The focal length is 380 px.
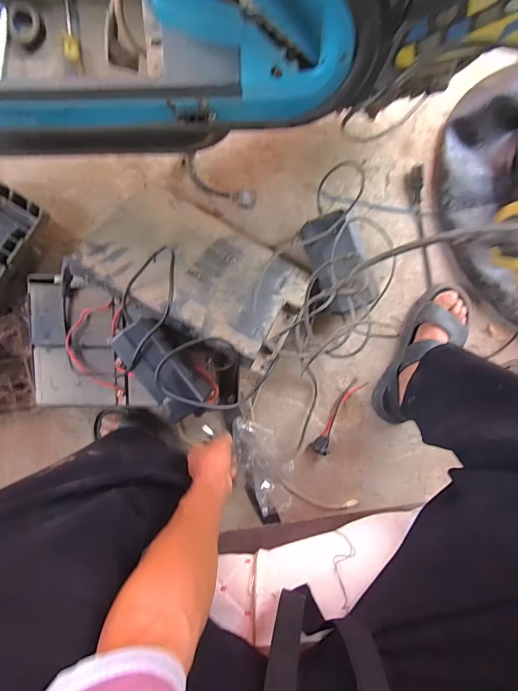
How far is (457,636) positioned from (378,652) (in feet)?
0.243

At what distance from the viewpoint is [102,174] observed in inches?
29.67

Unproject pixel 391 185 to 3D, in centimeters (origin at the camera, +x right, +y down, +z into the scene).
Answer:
(25.5, -30.2, 73.2)

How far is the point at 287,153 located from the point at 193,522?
25.25 inches

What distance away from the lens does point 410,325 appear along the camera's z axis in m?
0.731

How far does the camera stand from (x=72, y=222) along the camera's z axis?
764 mm

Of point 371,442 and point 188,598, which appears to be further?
point 371,442

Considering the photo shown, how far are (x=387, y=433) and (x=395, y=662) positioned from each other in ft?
1.542

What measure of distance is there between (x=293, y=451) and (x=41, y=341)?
1.599 feet

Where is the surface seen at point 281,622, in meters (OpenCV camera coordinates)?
(0.026, 0.297, 0.395)

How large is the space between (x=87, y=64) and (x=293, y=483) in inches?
29.79

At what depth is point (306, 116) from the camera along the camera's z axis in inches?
18.59

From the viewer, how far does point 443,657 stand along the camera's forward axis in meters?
0.323

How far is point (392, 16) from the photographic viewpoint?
14.14 inches

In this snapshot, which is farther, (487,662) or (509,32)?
(509,32)

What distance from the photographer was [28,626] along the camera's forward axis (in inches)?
13.86

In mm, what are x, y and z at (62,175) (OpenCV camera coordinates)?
(-355, -309, 753)

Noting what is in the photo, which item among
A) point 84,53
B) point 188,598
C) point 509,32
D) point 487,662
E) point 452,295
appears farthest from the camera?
point 452,295

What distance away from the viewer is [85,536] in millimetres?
420

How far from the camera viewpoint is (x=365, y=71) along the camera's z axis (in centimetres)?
41.1

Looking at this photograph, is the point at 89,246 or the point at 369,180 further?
the point at 369,180

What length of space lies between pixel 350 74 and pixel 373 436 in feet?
1.999

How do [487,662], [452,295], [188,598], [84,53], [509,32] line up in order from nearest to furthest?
[487,662] < [188,598] < [509,32] < [84,53] < [452,295]
